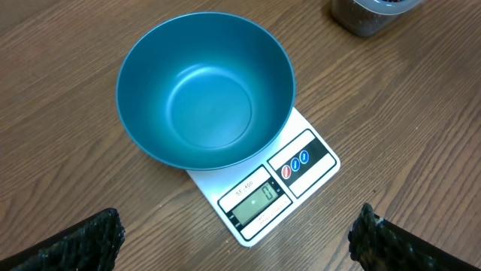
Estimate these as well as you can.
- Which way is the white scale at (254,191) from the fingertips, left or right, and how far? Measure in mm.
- right: 15 mm
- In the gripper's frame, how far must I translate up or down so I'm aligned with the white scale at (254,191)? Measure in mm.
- down: 105 mm
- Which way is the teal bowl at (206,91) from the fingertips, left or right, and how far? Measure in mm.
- left: 42 mm
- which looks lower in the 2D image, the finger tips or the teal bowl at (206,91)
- the finger tips
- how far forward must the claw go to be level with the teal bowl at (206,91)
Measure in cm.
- 22.0 cm
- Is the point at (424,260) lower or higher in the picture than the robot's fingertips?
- lower
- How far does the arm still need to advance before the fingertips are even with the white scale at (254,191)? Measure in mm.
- 149 mm
